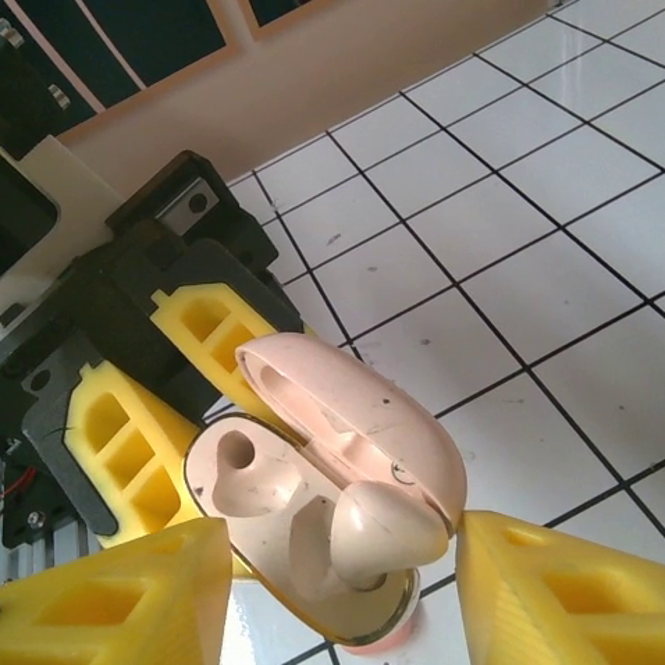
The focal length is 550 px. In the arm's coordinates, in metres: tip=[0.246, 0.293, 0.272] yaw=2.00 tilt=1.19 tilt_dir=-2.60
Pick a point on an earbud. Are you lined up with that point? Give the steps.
Earbud: pixel (393, 529)
Spot straight below the gripper: (340, 542)
Error right in the picture: about 0.010 m
Error up in the picture: about 0.000 m
Picture right, in the arm's axes = (cos(yaw), sin(yaw)) = (cos(2.00), sin(2.00)) = (-0.416, 0.909)
Picture up, in the arm's axes = (-sin(yaw), cos(yaw)) = (-0.909, -0.416)
Move = error right * picture right + error up * picture up = 0.010 * (-0.416, 0.909) + 0.000 * (-0.909, -0.416) = (-0.004, 0.009) m
Goal = tip + move = (0.246, 0.293) + (-0.004, 0.009) = (0.242, 0.302) m
Distance to move = sqrt((-0.004)^2 + 0.009^2) = 0.010 m
Lined up (within 0.02 m)? 0.010 < 0.02, so yes
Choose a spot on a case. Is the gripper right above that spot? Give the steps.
Case: pixel (258, 508)
Spot straight below the gripper: (340, 542)
Error right in the picture: about -0.018 m
Error up in the picture: about 0.011 m
Picture right, in the arm's axes = (cos(yaw), sin(yaw)) = (cos(2.00), sin(2.00)) = (-0.416, 0.909)
Picture up, in the arm's axes = (-sin(yaw), cos(yaw)) = (-0.909, -0.416)
Move = error right * picture right + error up * picture up = -0.018 * (-0.416, 0.909) + 0.011 * (-0.909, -0.416) = (-0.003, -0.021) m
Goal = tip + move = (0.246, 0.293) + (-0.003, -0.021) = (0.243, 0.272) m
Distance to move = sqrt((-0.003)^2 + (-0.021)^2) = 0.021 m
Lined up (within 0.02 m)? 0.021 >= 0.02, so no
